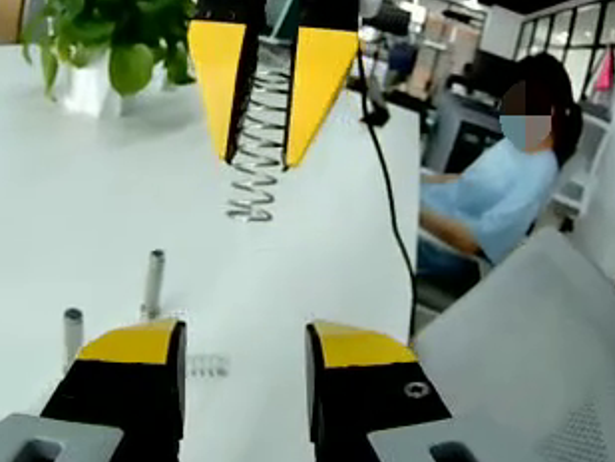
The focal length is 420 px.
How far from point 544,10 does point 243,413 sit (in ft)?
22.295

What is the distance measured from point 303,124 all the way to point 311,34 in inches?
1.18

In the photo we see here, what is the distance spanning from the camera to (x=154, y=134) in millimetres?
654

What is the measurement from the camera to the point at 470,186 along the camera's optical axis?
1120 mm

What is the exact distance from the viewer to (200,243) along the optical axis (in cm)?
42.2

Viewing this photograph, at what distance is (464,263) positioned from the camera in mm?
1092

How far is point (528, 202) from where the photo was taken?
37.90 inches

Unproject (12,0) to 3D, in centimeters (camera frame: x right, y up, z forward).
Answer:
(-298.0, 225.5, 303.3)

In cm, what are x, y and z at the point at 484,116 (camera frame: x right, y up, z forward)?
(128.3, 74.2, 273.3)

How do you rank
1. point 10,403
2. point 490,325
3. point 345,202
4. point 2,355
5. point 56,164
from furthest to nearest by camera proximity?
point 345,202 > point 56,164 > point 490,325 > point 2,355 > point 10,403

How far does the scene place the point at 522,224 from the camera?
0.982m

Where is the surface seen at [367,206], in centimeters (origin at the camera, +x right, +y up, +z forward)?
(9.3, 3.7, 64.9)

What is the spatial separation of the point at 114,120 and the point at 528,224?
3.217 feet

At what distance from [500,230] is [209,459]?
3.081 feet

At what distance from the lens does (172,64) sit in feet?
2.143

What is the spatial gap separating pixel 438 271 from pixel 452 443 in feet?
3.553

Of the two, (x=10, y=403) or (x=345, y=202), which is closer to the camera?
(x=10, y=403)

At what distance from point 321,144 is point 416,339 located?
0.579m

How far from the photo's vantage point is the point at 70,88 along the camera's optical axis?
61.5 cm

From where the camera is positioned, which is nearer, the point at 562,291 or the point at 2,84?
the point at 562,291

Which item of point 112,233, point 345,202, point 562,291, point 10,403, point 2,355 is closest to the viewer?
point 10,403

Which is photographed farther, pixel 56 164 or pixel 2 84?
pixel 2 84

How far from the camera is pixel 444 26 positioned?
5.234 meters
